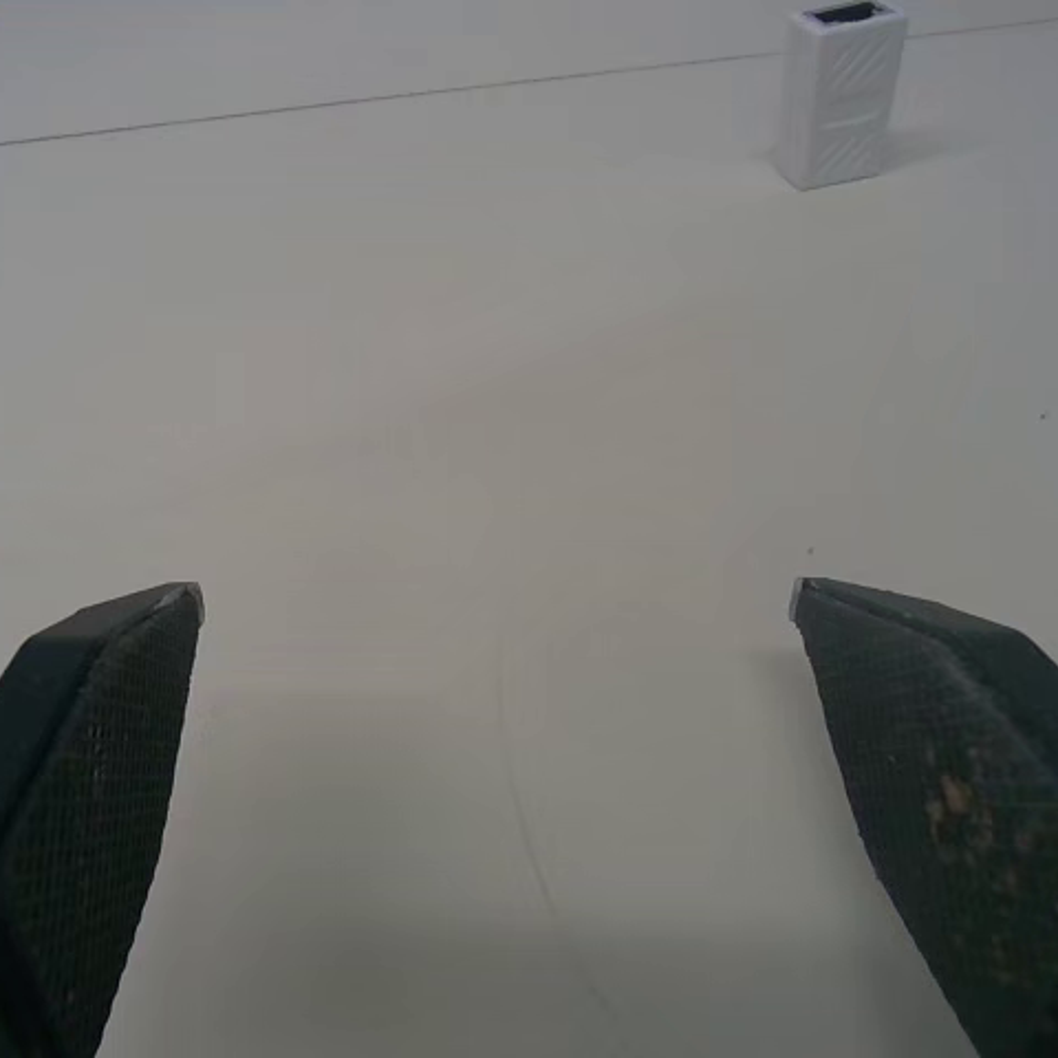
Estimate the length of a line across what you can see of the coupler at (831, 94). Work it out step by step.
True size ≈ 2.6 cm
Edge pixels: (780, 87), (891, 103)
Size in pixels = √((891 - 780)² + (103 - 87)²) = 112 px
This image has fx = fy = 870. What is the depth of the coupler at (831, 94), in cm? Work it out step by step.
Distance from the camera = focal length · true size / size in pixels = 870 · 2.6 / 112 = 20.2 cm
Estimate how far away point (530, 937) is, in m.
0.099
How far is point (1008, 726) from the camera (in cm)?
6.5
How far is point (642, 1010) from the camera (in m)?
0.091
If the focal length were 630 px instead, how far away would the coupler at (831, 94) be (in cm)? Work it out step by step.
Distance from the camera = focal length · true size / size in pixels = 630 · 2.6 / 112 = 14.6 cm
